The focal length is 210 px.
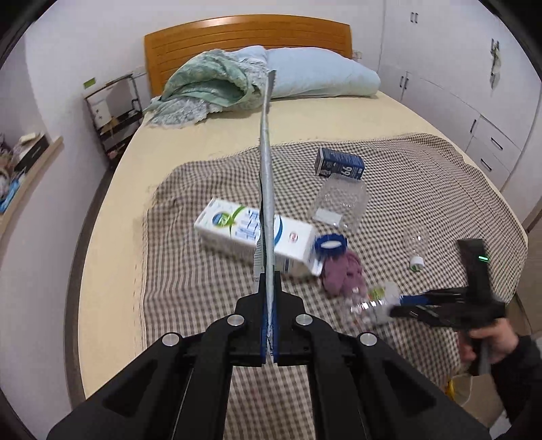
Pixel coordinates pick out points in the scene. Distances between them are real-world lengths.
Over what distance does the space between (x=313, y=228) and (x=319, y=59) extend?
1207mm

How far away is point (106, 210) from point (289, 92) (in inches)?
40.14

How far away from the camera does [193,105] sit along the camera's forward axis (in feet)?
2.47

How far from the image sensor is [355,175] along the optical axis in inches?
20.79

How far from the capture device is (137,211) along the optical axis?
0.48 m

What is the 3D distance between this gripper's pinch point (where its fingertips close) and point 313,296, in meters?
0.24

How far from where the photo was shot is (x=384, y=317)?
25.5 centimetres

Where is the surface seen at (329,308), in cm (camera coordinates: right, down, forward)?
(10.3, 13.7, 32.0)

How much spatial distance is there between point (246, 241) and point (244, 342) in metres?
0.26

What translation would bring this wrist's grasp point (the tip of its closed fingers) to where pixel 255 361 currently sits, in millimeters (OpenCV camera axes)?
(-4, 17, -63)

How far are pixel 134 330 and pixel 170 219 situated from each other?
251mm

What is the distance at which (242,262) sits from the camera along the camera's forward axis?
14.90 inches

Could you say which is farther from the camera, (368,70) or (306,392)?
(368,70)

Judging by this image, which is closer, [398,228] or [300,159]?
[398,228]

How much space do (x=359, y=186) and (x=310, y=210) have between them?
18.2cm

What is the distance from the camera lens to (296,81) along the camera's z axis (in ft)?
3.01

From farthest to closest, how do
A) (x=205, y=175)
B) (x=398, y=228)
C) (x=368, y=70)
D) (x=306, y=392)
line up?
1. (x=368, y=70)
2. (x=205, y=175)
3. (x=398, y=228)
4. (x=306, y=392)

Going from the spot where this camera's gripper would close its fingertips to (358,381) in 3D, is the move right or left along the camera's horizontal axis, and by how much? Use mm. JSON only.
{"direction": "right", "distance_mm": 33}

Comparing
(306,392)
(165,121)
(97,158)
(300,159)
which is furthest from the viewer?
(97,158)

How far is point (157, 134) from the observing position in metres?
0.78

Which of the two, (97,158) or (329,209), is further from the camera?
(97,158)

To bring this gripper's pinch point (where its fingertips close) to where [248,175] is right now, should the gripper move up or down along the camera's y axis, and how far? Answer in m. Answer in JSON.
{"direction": "up", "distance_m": 0.172}

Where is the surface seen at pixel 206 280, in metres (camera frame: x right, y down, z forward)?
(-0.109, 0.095, 0.353)

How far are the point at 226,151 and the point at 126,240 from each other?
41.3cm

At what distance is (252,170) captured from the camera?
56.5 centimetres

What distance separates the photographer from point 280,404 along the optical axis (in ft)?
0.74

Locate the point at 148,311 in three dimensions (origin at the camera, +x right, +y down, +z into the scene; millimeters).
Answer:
(-216, 153, 312)
